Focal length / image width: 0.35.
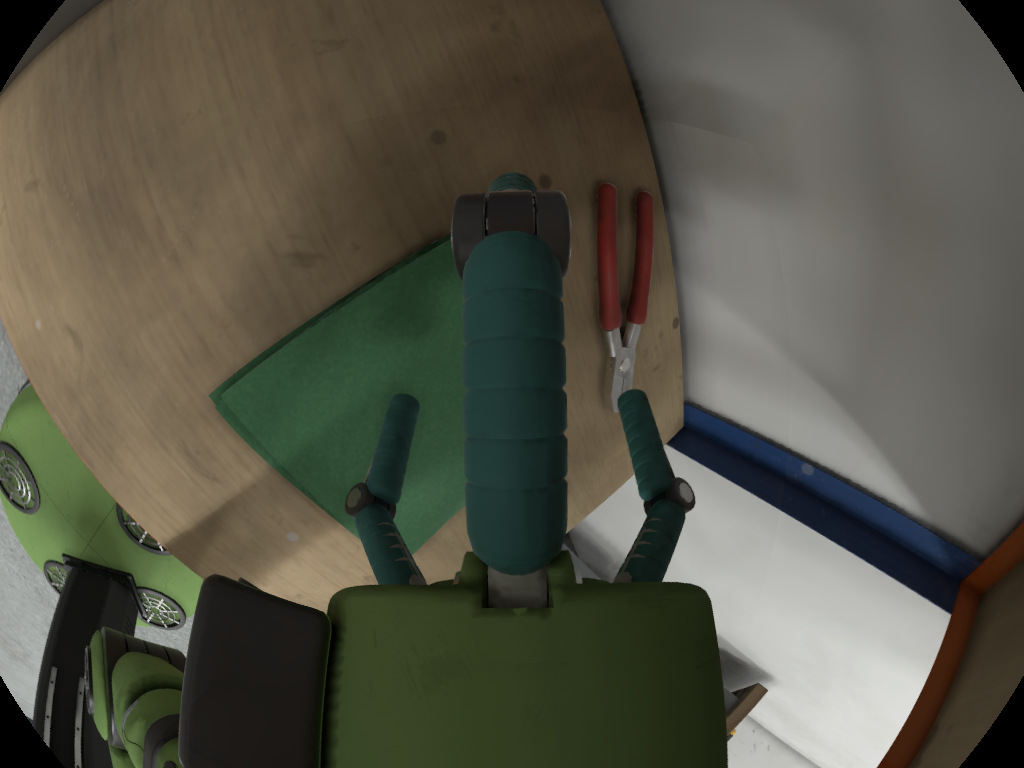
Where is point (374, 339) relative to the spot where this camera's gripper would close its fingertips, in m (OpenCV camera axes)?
(-0.071, -0.009, 0.036)

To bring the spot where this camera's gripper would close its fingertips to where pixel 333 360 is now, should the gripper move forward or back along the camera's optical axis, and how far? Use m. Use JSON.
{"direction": "forward", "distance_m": 0.028}

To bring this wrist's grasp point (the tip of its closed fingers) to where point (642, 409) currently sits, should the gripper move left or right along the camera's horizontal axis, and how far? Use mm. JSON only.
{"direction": "right", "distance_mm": 51}

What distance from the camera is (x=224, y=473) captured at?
0.14 metres

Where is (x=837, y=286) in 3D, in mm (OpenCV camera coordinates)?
(222, -66, 163)

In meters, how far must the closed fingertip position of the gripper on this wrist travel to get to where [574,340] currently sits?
0.12

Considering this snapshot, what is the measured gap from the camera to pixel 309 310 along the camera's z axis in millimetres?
149

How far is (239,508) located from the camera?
155mm

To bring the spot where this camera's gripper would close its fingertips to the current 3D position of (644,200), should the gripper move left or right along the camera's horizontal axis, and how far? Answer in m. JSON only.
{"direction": "right", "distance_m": 0.094}

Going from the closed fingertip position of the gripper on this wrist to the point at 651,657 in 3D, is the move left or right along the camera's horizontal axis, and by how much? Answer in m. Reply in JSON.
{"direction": "right", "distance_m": 0.016}

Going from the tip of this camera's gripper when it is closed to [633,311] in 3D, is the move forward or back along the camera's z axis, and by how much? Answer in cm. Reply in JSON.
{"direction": "forward", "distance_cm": 11.9}

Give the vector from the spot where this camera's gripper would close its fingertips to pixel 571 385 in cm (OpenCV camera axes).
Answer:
(4.2, 1.5, 12.6)

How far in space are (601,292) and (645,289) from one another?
41 mm

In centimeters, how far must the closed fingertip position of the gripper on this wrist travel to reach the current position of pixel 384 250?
8.7

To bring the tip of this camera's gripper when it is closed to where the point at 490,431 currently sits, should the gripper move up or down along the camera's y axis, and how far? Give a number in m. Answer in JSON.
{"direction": "down", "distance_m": 0.019}

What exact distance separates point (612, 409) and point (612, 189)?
0.541ft

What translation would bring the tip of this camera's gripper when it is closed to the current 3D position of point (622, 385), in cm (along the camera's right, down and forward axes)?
(8.5, 1.5, 13.8)

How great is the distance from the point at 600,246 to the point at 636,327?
72 millimetres

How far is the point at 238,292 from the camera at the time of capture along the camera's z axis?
0.13 meters

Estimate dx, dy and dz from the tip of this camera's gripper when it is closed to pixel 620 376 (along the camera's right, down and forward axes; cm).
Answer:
(8.1, 0.8, 13.2)
